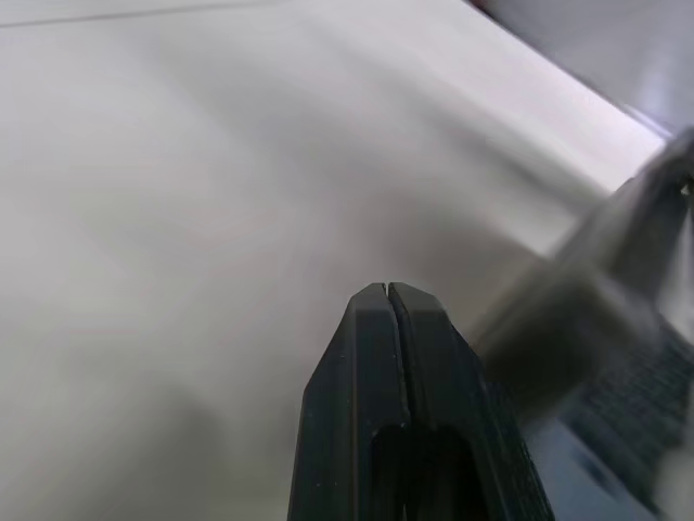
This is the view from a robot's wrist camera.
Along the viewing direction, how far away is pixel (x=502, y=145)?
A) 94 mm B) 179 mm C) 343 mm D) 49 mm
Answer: C) 343 mm
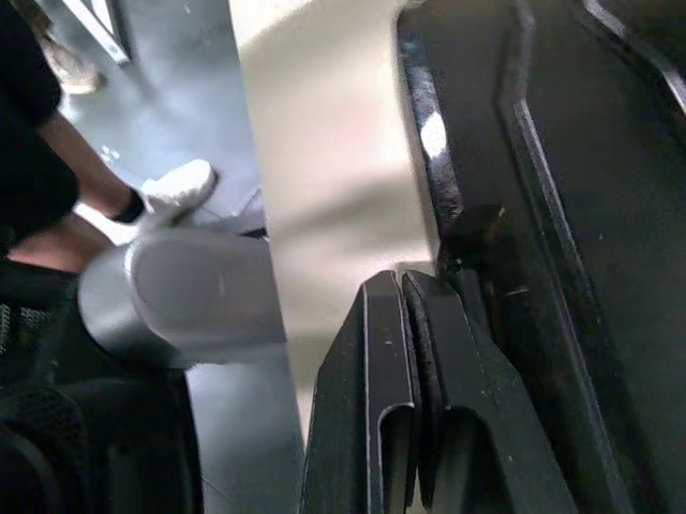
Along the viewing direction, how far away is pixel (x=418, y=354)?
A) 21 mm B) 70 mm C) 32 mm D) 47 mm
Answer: B) 70 mm
